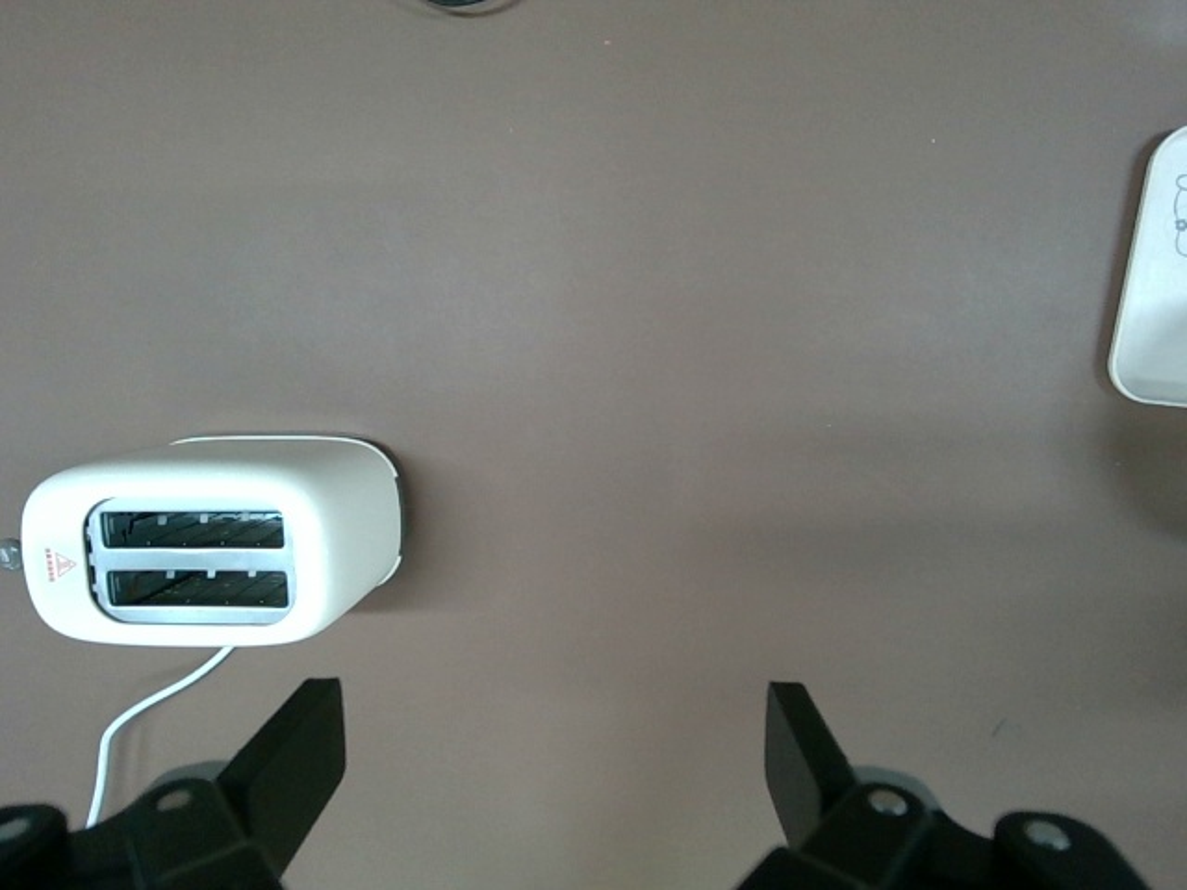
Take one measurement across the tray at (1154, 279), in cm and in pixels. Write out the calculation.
True span ≈ 19.3 cm
Opposite edges: (1147, 164), (1147, 403)
Span in pixels = 403 − 164 = 239 px
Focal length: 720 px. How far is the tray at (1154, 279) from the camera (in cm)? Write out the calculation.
Distance = focal length × true span ÷ span in pixels = 720 × 19.3 ÷ 239 = 58.1 cm
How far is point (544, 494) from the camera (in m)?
0.630
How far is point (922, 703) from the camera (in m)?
0.640
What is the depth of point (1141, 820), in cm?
64.5
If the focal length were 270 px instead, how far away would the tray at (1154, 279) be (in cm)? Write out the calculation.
Distance = focal length × true span ÷ span in pixels = 270 × 19.3 ÷ 239 = 21.8 cm
